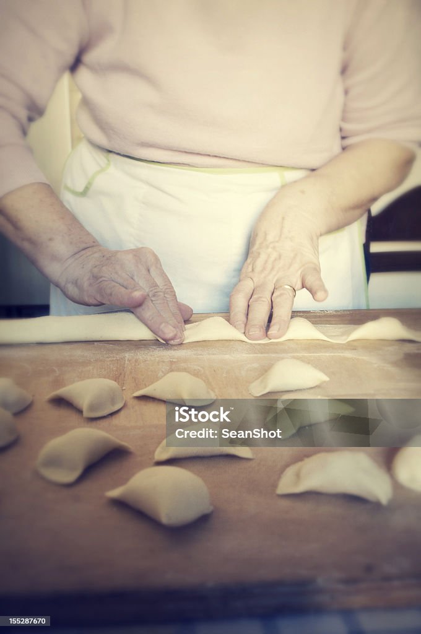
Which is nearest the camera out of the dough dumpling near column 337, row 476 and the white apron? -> The dough dumpling
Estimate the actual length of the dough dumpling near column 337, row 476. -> 8.3 cm
